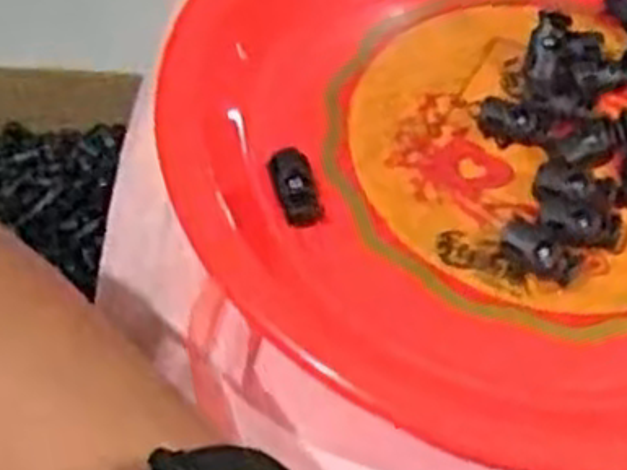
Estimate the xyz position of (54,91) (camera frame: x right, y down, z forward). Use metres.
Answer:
(-0.183, -0.102, 0.844)

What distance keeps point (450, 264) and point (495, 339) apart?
0.030m

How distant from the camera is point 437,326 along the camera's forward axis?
368 millimetres

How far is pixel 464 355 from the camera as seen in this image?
1.187ft

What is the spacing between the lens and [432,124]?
0.410 m

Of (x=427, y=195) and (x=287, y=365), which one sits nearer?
(x=287, y=365)

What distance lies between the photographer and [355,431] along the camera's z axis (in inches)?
13.41

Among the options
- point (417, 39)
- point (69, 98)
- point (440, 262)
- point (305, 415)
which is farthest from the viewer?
point (69, 98)

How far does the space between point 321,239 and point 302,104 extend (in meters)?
0.060

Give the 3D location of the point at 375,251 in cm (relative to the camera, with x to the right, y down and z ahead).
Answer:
(2.0, 0.5, 38.1)

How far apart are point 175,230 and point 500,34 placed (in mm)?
145

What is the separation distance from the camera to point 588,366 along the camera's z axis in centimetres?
36.0

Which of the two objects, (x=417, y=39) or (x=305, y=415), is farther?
(x=417, y=39)

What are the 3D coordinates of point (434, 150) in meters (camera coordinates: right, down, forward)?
(0.042, -0.029, 0.405)

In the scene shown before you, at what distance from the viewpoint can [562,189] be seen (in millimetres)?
387

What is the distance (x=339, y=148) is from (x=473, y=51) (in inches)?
2.82

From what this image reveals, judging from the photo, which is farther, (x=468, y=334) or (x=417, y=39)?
(x=417, y=39)

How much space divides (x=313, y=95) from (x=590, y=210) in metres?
0.108

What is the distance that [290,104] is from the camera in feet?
1.366

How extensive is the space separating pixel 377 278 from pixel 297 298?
2.6 cm

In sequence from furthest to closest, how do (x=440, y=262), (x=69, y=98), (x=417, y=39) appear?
(x=69, y=98)
(x=417, y=39)
(x=440, y=262)

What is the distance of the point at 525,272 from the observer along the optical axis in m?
0.375

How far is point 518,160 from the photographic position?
40.3 cm
